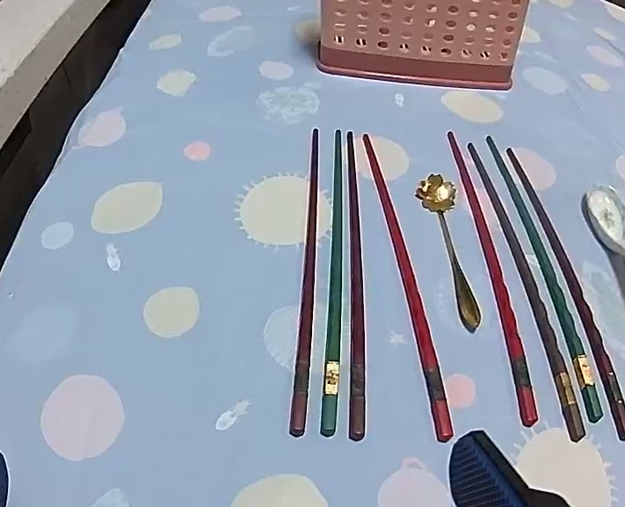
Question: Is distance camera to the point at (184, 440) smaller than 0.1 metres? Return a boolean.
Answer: False

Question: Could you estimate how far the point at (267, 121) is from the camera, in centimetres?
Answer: 41.6 centimetres

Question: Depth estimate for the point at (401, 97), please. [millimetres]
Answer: 449 millimetres

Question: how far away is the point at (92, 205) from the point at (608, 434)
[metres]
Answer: 0.361 metres

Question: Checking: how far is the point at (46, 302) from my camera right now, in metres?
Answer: 0.301 metres

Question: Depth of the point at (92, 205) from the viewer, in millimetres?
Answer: 353 millimetres

